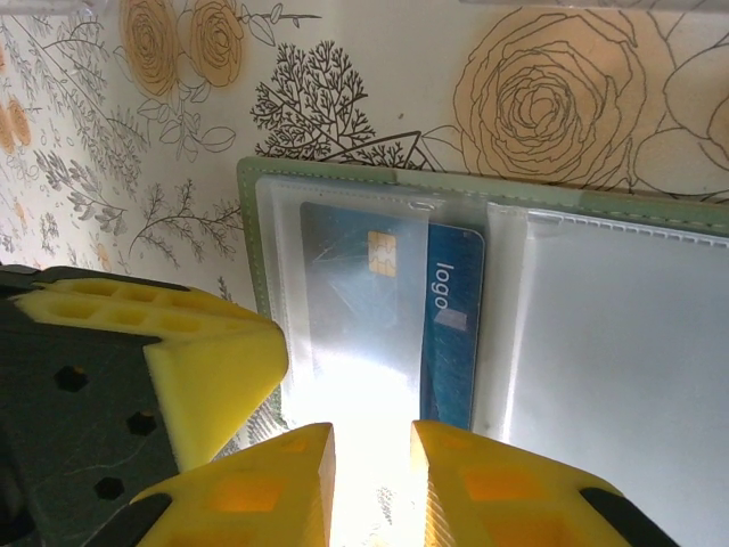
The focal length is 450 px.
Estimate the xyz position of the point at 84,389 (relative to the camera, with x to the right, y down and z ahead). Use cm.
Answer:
(-6.0, 2.5, 9.3)

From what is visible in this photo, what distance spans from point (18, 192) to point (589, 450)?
15.32 inches

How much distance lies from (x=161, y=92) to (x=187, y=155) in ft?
0.082

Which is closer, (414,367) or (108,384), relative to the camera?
(108,384)

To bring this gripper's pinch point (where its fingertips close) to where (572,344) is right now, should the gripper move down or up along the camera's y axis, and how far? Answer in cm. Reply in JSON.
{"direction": "up", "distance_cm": 2.1}

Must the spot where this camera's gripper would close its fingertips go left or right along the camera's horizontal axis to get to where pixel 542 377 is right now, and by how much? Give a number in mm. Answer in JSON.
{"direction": "right", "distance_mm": 37}

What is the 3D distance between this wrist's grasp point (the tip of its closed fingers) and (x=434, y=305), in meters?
0.035

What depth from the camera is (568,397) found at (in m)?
0.094

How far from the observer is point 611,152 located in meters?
0.082

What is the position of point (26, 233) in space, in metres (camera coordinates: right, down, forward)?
(-0.265, -0.031, 0.341)

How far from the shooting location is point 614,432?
0.296 ft

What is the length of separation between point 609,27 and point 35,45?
0.266m

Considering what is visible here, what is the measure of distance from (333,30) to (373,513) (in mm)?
163

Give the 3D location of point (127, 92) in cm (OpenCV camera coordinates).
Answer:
(-10.0, -7.5, 18.3)

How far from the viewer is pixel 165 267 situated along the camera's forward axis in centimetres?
21.0

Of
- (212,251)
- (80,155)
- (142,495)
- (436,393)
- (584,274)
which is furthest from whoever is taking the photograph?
(80,155)

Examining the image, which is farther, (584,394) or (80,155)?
(80,155)

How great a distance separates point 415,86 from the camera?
0.102 m

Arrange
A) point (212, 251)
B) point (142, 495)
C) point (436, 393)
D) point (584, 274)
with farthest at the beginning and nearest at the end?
point (212, 251) → point (436, 393) → point (584, 274) → point (142, 495)

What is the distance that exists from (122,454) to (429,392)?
0.075m

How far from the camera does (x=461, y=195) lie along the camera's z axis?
101 mm

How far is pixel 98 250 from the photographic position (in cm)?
25.8

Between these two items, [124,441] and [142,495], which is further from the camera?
[124,441]

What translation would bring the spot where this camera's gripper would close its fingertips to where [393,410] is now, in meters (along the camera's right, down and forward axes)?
(0.006, 0.005, 0.039)

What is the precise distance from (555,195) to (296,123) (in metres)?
0.076

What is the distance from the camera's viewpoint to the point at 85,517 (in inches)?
3.92

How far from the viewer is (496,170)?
0.097m
